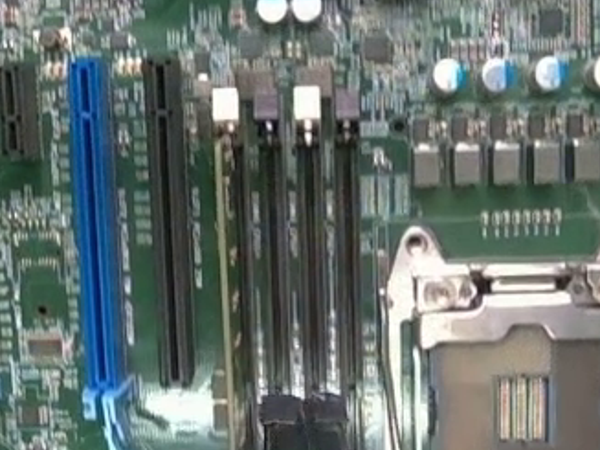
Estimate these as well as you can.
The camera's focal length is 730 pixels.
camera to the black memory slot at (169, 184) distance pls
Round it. The camera is 20 cm from the black memory slot at (169, 184).
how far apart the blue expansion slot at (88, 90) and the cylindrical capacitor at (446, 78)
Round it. Estimated: 9 cm.
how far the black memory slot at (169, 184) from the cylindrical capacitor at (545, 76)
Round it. About 10 cm.
